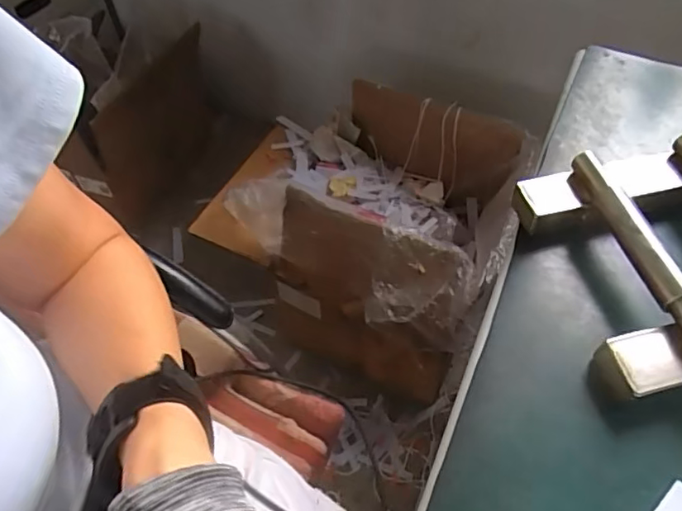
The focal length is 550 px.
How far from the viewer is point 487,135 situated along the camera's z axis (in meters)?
0.94

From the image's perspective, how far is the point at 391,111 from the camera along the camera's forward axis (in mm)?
1007

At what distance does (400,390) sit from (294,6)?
0.96 m

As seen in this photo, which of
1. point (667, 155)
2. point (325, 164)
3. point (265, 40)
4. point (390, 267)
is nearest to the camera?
point (667, 155)

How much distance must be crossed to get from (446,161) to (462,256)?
298 millimetres

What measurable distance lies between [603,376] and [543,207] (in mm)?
137

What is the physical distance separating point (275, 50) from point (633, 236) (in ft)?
4.29

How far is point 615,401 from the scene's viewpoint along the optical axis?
0.34 metres

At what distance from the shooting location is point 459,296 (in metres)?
0.75

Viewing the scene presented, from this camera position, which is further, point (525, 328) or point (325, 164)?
point (325, 164)

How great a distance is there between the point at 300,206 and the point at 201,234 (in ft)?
0.79

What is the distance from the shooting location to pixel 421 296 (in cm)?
78.0

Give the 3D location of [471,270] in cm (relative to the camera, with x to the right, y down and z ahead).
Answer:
(18.8, 2.0, 77.5)

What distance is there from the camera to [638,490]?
1.025ft

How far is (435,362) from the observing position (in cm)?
100.7

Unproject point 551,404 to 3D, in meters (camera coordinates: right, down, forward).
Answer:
(0.134, 0.093, 0.344)

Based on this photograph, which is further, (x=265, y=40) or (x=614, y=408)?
(x=265, y=40)

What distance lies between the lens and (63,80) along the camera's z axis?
0.854ft

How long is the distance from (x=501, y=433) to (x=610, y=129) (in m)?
0.31

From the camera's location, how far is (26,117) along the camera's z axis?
0.826ft

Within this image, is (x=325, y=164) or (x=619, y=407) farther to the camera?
(x=325, y=164)

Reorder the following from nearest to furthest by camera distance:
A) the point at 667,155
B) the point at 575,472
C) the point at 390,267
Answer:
the point at 575,472 < the point at 667,155 < the point at 390,267

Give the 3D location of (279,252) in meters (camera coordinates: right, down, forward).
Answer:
(-0.099, -0.007, 0.922)
